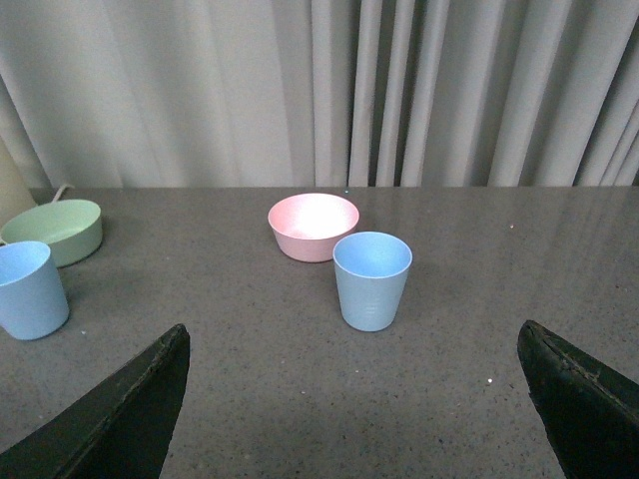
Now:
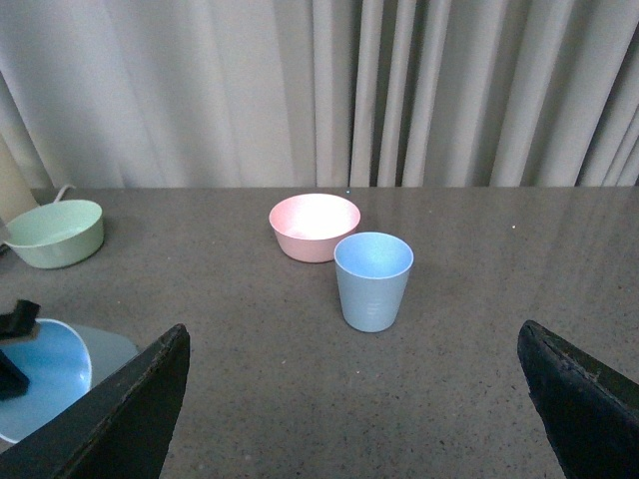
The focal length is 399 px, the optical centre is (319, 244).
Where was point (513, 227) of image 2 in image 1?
[511, 226]
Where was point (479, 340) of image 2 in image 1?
[478, 339]
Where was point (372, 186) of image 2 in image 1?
[371, 185]
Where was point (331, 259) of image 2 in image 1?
[330, 259]
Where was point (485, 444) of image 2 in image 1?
[484, 442]
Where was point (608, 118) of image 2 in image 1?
[606, 117]
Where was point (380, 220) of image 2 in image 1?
[379, 219]
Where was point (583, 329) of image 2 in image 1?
[581, 328]
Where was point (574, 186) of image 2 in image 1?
[572, 185]
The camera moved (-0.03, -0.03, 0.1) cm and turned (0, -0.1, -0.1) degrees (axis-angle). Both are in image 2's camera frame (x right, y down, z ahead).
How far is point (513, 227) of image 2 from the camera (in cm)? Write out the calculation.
Same point in image 1: (511, 226)
Lens distortion: small
Corrected for the turn = (511, 226) rotated by (0, 0.1, 0.1) degrees = (512, 226)
Disparity in x = 512 − 513 = -1 px, too small to triangulate
Estimated depth ≈ 58.4 cm
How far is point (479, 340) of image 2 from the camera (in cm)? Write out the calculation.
Same point in image 1: (478, 339)
Lens distortion: small
Corrected for the turn = (478, 339) rotated by (0, 0.1, 0.1) degrees = (479, 339)
Disparity in y = 339 − 340 = -1 px, too small to triangulate
Estimated depth ≈ 39.8 cm
